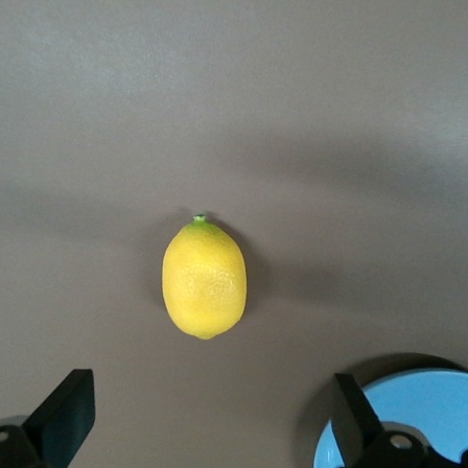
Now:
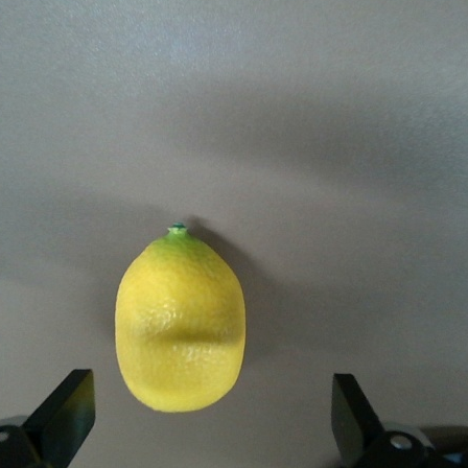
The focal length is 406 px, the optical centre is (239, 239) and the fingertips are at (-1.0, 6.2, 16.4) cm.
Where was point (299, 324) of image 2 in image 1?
[285, 282]
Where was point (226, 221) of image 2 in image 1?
[232, 214]
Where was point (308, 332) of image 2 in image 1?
[292, 288]
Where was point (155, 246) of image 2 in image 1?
[186, 227]
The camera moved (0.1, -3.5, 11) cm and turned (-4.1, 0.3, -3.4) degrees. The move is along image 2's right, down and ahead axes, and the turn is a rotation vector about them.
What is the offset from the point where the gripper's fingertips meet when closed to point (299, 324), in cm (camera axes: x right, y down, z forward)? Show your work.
Same point in image 1: (285, 282)
Lens distortion: small
With the camera's turn undone = (285, 282) rotated by (4.1, -0.3, 3.4) degrees = (281, 255)
Shift in y = 255 - 324 = -69 px
Pixels from centre = 255 - 239 = 16 px
Depth = (focal length * move down - pixels from centre * move ahead) / shift = (406 * (-3.5) - 16 * 11) / (-69) = (-1421 - 176) / (-69) = -1597 / (-69) = 23.1 cm
Right of the camera = (x - centre x) * depth / focal length = (299 - 239) * 23.1 / 406 = 3.4 cm
Down from the camera = (y - centre y) * depth / focal length = (324 - 239) * 23.1 / 406 = 4.8 cm
From the fingertips = (right, down, depth) - fingertips = (3.4, 4.8, 23.1) - (-1.0, 6.2, 16.4) = (4.4, -1.4, 6.7) cm
Between the fingers? no
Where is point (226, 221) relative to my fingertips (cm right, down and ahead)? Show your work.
Same point in image 1: (232, 214)
Lens distortion: small
With the camera's turn undone = (232, 214) rotated by (4.1, -0.3, 3.4) degrees = (232, 184)
Shift in y = 184 - 221 = -37 px
Pixels from centre = 184 - 239 = -55 px
Depth = (focal length * move down - pixels from centre * move ahead) / shift = (406 * (-3.5) - (-55) * 11) / (-37) = (-1421 - (-605)) / (-37) = -816 / (-37) = 22.1 cm
Right of the camera = (x - centre x) * depth / focal length = (226 - 239) * 22.1 / 406 = -0.7 cm
Down from the camera = (y - centre y) * depth / focal length = (221 - 239) * 22.1 / 406 = -1.0 cm
From the fingertips = (right, down, depth) - fingertips = (-0.7, -1.0, 22.1) - (-1.0, 6.2, 16.4) = (0.3, -7.2, 5.7) cm
Between the fingers? no
